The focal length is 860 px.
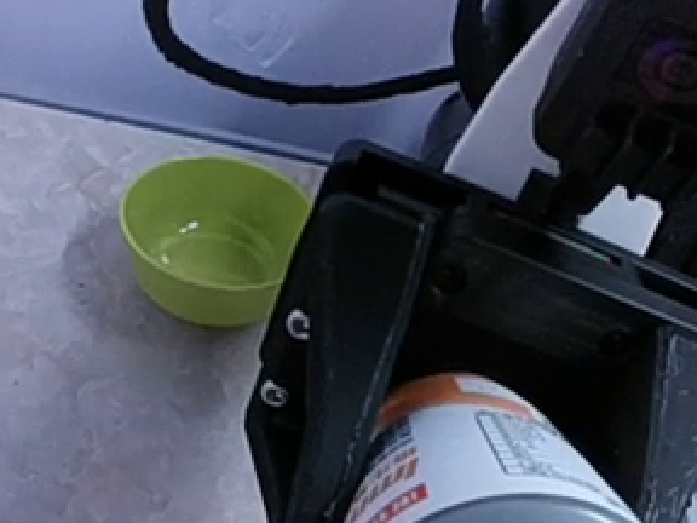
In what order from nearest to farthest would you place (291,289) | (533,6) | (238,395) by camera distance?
(291,289) → (533,6) → (238,395)

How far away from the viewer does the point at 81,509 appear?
1.191 feet

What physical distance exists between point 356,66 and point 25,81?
0.273 m

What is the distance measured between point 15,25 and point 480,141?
1.812 feet

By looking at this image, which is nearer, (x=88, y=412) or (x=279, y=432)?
(x=279, y=432)

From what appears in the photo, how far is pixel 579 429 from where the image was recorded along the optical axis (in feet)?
0.611

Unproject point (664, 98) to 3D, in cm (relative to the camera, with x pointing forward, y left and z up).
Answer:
(13.8, -5.4, 2.8)

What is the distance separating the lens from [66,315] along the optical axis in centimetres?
44.5

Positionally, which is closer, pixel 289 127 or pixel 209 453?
pixel 209 453

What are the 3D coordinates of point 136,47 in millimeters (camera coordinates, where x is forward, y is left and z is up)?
(641, 167, 166)

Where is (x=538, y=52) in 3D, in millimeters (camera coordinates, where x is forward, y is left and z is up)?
(170, -39, 43)

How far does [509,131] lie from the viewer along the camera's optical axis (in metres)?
0.186

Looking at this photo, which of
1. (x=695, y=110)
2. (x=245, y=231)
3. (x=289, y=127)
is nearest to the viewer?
(x=695, y=110)

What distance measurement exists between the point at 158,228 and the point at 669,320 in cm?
35.8

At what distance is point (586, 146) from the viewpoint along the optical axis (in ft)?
0.493

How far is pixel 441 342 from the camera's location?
0.183 meters

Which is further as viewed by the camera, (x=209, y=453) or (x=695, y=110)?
(x=209, y=453)

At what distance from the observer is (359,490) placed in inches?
5.15

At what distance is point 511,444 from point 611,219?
8.6 centimetres

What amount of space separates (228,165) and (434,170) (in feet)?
1.054

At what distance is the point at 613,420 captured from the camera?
6.80 inches

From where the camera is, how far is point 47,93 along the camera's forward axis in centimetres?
66.8

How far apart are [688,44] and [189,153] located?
48.4cm
